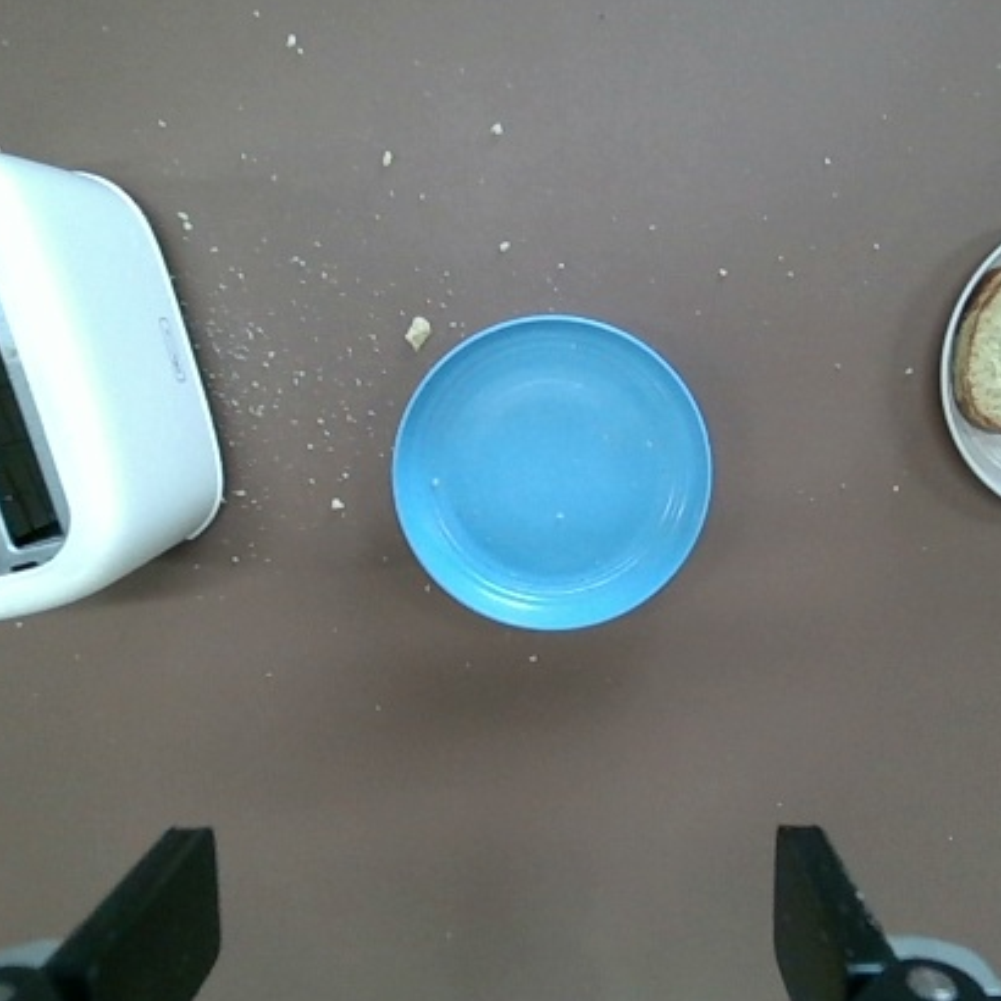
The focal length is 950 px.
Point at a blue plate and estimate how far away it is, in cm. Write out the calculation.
Position in the image: (555, 472)
Edge pixels: (394, 472), (711, 472)
Size in the image = 711 - 394 = 317 px
Physical size ~ 19.7 cm
Distance from the camera = focal length * physical size / size in the image = 950 * 19.7 / 317 = 59.0 cm
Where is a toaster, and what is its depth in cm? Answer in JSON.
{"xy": [18, 277], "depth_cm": 42.1}
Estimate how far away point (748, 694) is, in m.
0.641
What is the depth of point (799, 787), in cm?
65.5
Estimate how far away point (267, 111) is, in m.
0.562
